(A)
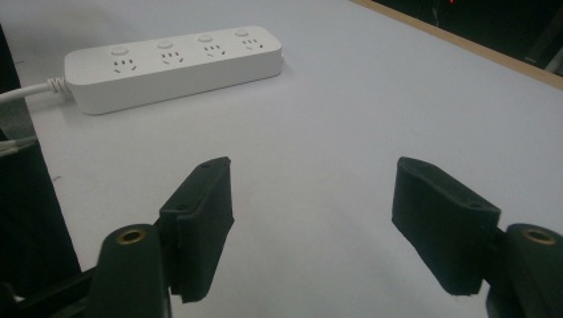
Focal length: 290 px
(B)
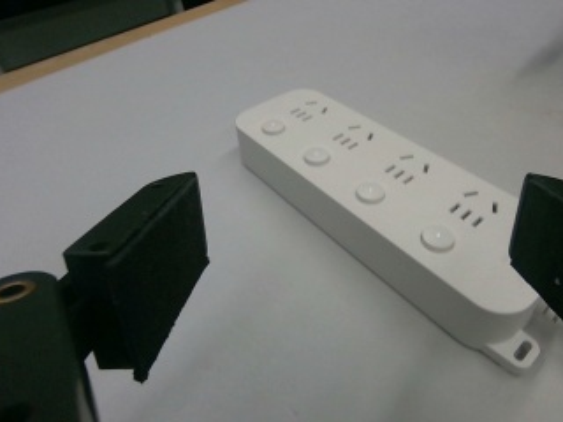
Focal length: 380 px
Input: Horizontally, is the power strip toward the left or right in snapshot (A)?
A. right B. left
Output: B
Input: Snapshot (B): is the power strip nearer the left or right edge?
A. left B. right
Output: B
